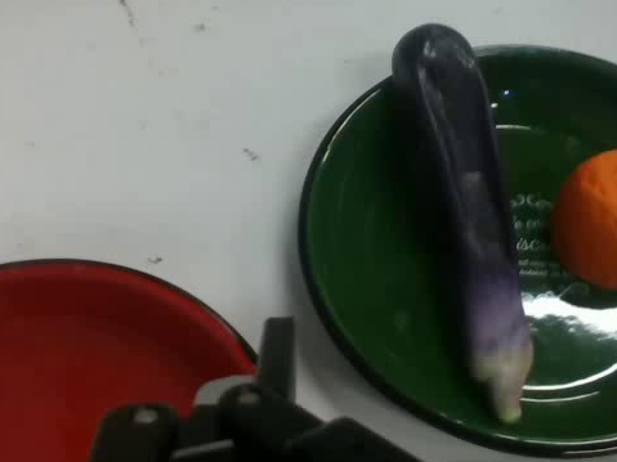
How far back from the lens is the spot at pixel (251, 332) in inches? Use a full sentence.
The depth of the spot at pixel (251, 332) is 15.1 inches.

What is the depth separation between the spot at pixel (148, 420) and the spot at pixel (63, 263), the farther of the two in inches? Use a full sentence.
The camera's distance to the spot at pixel (63, 263) is greater than its distance to the spot at pixel (148, 420) by 9.5 inches.

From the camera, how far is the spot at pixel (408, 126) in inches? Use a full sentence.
In camera coordinates, the spot at pixel (408, 126) has a depth of 15.5 inches.

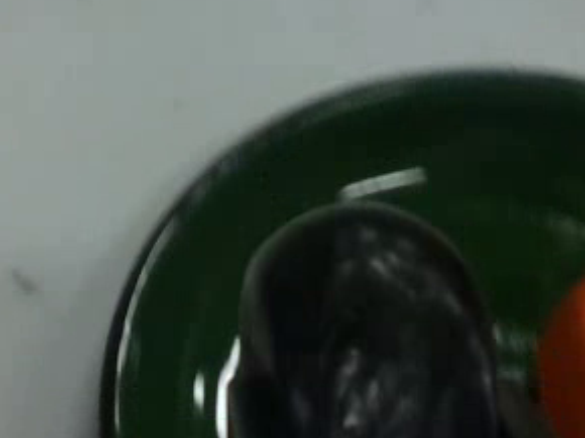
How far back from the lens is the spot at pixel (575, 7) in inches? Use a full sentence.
The depth of the spot at pixel (575, 7) is 17.9 inches.

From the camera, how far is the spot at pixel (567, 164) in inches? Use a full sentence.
In camera coordinates, the spot at pixel (567, 164) has a depth of 15.8 inches.

